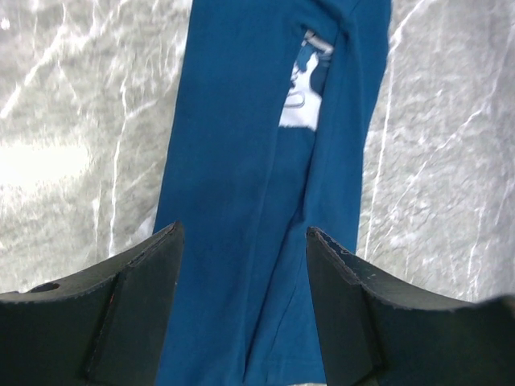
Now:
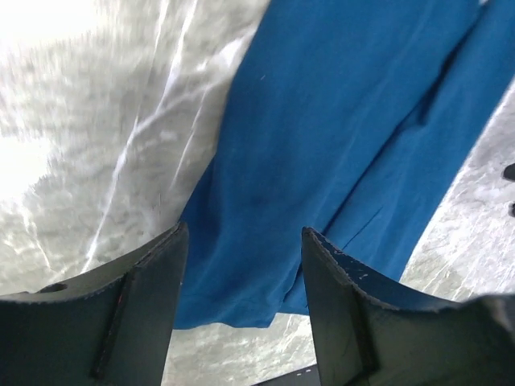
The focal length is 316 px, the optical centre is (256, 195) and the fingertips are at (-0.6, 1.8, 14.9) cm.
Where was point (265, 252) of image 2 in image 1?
[211, 346]
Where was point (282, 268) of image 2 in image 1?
[229, 357]
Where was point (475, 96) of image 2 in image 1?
[340, 189]
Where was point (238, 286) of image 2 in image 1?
[198, 380]
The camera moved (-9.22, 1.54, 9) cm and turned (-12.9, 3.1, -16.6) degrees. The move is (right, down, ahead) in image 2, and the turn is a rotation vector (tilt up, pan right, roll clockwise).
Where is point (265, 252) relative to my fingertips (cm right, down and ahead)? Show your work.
Match in image 1: (211, 346)
Lens distortion: small
With the camera's turn undone = (211, 346) rotated by (12.9, -3.1, 16.6) degrees = (168, 248)
Parallax in x = 168 - 265 = -97 px
Pixels from centre = 168 - 256 = -88 px
Depth = (focal length * move right - pixels from centre * move ahead) / parallax = (316 * (-9.22) - (-88) * 9) / (-97) = (-2913.52 - (-792)) / (-97) = -2121.52 / (-97) = 21.9 cm
Right of the camera = (x - centre x) * depth / focal length = (265 - 256) * 21.9 / 316 = 0.6 cm
Down from the camera = (y - centre y) * depth / focal length = (252 - 195) * 21.9 / 316 = 4.0 cm
Offset = (right, down, depth) - fingertips = (0.6, 4.0, 21.9) - (-0.6, 1.8, 14.9) = (1.2, 2.2, 7.0) cm
Between the fingers? no
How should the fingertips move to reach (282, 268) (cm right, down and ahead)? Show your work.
Match in image 1: (229, 357)
Lens distortion: small
With the camera's turn undone = (229, 357) rotated by (12.9, -3.1, 16.6) degrees = (182, 262)
Parallax in x = 182 - 282 = -100 px
Pixels from centre = 182 - 256 = -74 px
Depth = (focal length * move right - pixels from centre * move ahead) / parallax = (316 * (-9.22) - (-74) * 9) / (-100) = (-2913.52 - (-666)) / (-100) = -2247.52 / (-100) = 22.5 cm
Right of the camera = (x - centre x) * depth / focal length = (282 - 256) * 22.5 / 316 = 1.9 cm
Down from the camera = (y - centre y) * depth / focal length = (268 - 195) * 22.5 / 316 = 5.2 cm
Offset = (right, down, depth) - fingertips = (1.9, 5.2, 22.5) - (-0.6, 1.8, 14.9) = (2.5, 3.4, 7.6) cm
Between the fingers? no
